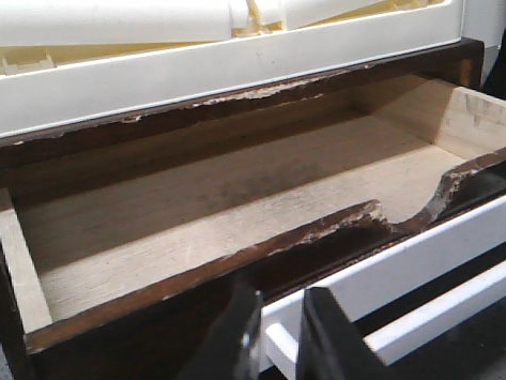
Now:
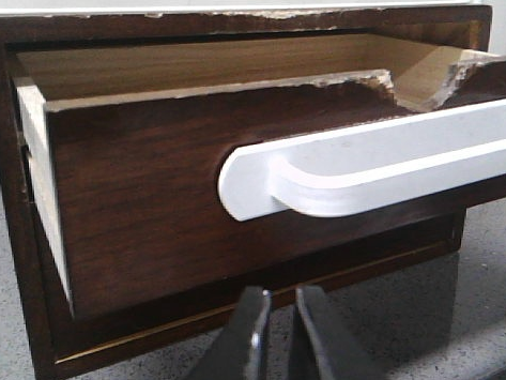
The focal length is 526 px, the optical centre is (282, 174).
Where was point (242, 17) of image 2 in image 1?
[224, 104]
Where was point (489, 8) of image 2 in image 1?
[481, 42]
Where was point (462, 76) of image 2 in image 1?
[456, 188]
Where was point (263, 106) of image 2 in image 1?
[254, 278]
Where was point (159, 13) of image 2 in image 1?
[137, 115]
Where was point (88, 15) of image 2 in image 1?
[61, 132]
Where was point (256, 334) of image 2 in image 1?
on the gripper
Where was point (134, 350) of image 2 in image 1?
out of view
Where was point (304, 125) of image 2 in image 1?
[297, 281]
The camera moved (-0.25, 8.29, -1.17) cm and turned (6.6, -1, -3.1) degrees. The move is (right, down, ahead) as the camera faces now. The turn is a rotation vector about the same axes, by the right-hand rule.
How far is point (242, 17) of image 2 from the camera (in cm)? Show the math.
Match in image 1: (224, 104)
Lens distortion: small
Without the rotation = (224, 104) rotated by (-6.6, 1, 3.1) degrees = (236, 162)
Shift in y = 162 - 17 = 145 px
Pixels from centre = 162 - 174 = -12 px
Depth = (focal length * move down - pixels from centre * move ahead) / shift = (526 * 8.29 - (-12) * (-1.17)) / 145 = (4360.54 - 14.04) / 145 = 4346.5 / 145 = 30.0 cm
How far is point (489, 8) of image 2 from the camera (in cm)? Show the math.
Match in image 1: (481, 42)
Lens distortion: small
Without the rotation = (481, 42) rotated by (-6.6, 1, 3.1) degrees = (492, 115)
Shift in y = 115 - 8 = 107 px
Pixels from centre = 115 - 174 = -59 px
Depth = (focal length * move down - pixels from centre * move ahead) / shift = (526 * 8.29 - (-59) * (-1.17)) / 107 = (4360.54 - 69.03) / 107 = 4291.51 / 107 = 40.1 cm
